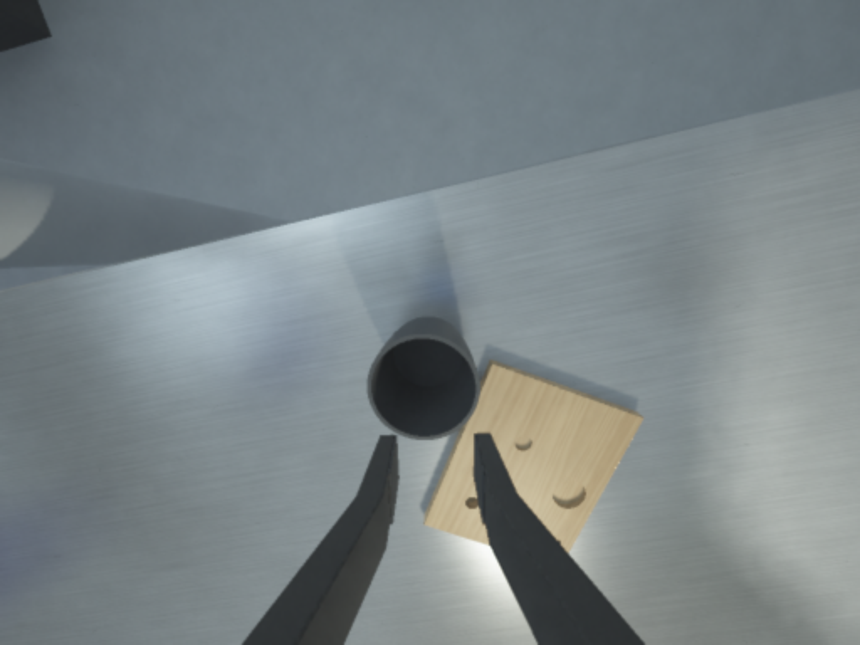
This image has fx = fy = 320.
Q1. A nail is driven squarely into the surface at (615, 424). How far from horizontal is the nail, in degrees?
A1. 90

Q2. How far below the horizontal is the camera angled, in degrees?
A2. 78

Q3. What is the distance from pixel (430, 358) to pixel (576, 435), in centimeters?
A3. 12

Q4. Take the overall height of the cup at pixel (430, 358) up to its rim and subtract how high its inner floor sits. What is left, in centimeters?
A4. 6

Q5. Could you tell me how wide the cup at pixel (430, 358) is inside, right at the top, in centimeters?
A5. 6

